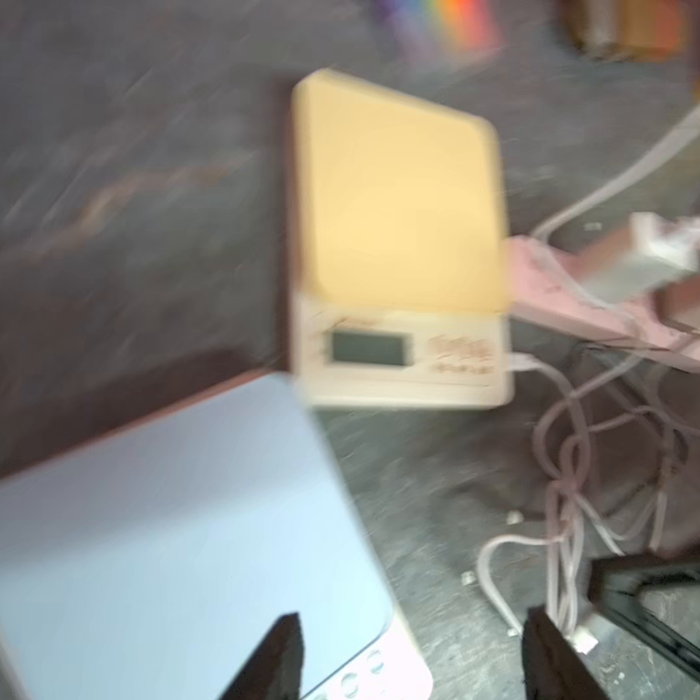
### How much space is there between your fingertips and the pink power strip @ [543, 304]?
About 9.4 in

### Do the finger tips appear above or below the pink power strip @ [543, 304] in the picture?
Below

